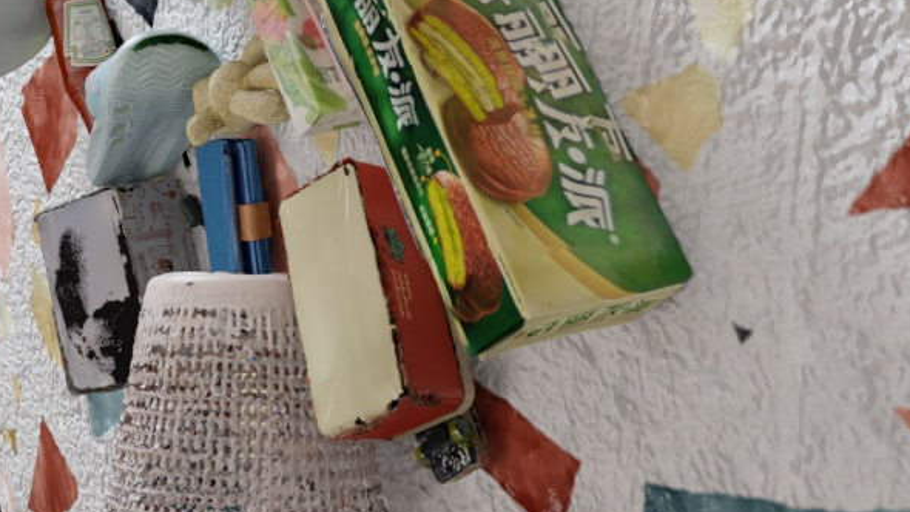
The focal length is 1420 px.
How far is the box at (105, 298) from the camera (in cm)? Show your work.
Edge pixels: (84, 196), (120, 389)
Physical size ≈ 18.5 cm
Size in pixels = sqrt((120 - 84)^2 + (389 - 196)^2) = 196 px
Distance = focal length * physical size / size in pixels = 1420 * 18.5 / 196 = 134.0 cm
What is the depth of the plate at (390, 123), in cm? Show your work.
Edge pixels: (328, 2), (441, 261)
Physical size ≈ 17.0 cm
Size in pixels = sqrt((441 - 328)^2 + (261 - 2)^2) = 283 px
Distance = focal length * physical size / size in pixels = 1420 * 17.0 / 283 = 85.3 cm
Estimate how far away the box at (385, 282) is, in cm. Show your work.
Edge pixels: (321, 175), (407, 435)
Physical size ≈ 17.5 cm
Size in pixels = sqrt((407 - 321)^2 + (435 - 175)^2) = 274 px
Distance = focal length * physical size / size in pixels = 1420 * 17.5 / 274 = 90.7 cm
